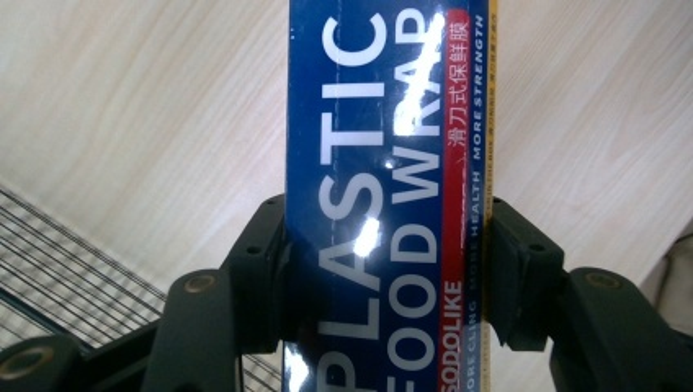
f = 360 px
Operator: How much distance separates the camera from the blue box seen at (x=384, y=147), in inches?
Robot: 3.1 in
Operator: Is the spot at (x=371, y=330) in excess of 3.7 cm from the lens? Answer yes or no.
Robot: yes
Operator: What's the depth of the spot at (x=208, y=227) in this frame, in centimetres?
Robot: 23.8 cm
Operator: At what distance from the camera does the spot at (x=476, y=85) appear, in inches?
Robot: 3.0 in
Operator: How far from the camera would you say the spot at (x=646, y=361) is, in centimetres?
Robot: 4.9 cm
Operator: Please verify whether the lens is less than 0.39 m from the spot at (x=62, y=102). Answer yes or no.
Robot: yes
